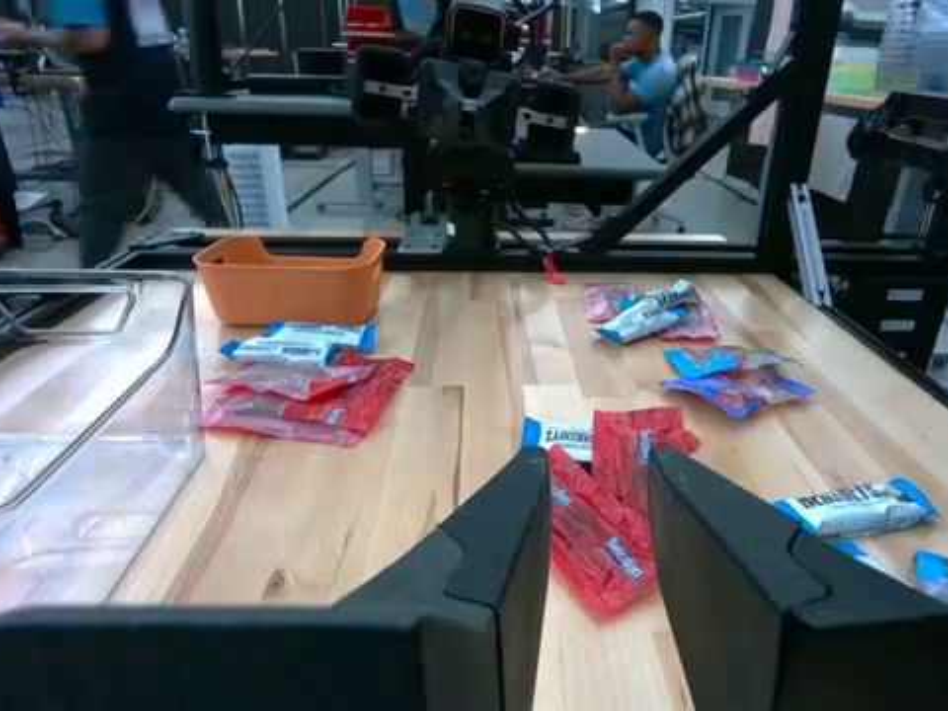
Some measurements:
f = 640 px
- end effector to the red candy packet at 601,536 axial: 18 cm
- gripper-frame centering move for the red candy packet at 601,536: 2 cm to the right, 14 cm down
